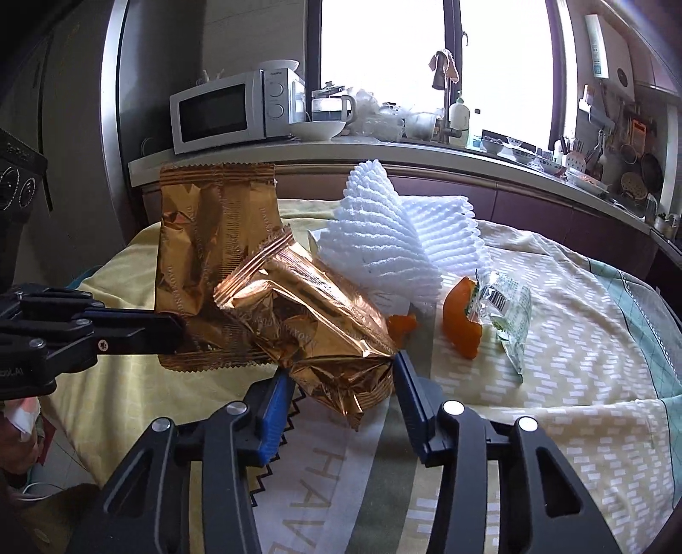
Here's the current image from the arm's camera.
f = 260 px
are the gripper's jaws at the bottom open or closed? partly open, around a wrapper
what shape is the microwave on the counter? it's a rectangular box shape.
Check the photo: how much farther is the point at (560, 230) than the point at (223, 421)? Estimated 21.7 inches.
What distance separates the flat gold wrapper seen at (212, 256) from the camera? I'd say 4.4 inches.
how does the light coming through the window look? it's very bright and blown out, so you can't see anything outside.
